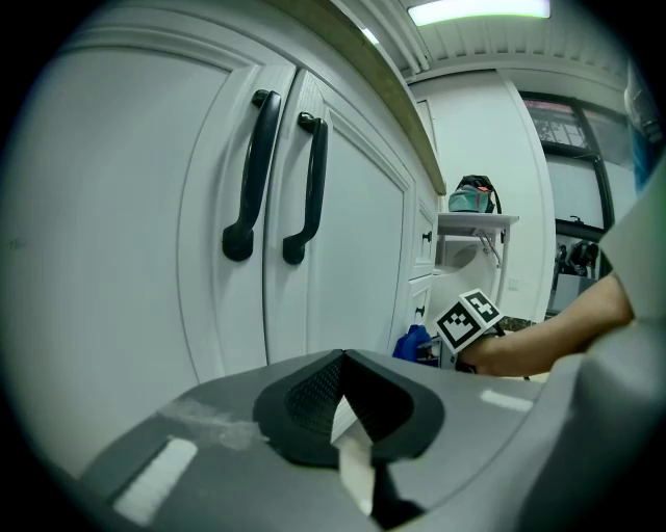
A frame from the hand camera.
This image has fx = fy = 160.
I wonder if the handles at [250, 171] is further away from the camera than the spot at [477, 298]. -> no
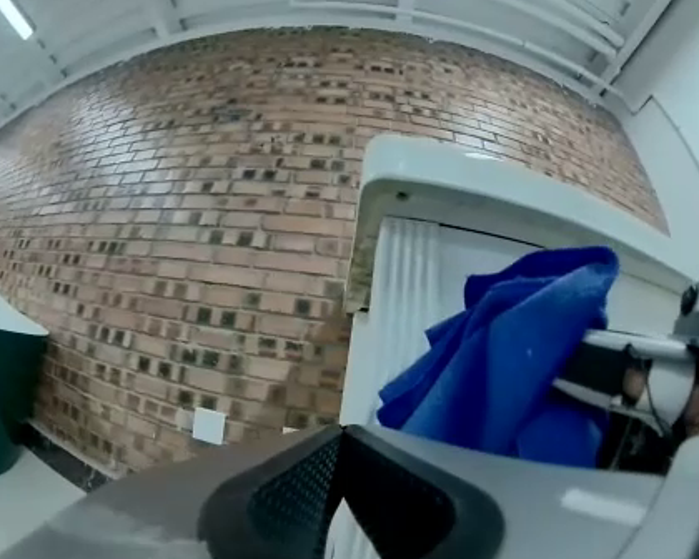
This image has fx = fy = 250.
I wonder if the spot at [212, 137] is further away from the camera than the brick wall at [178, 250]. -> yes
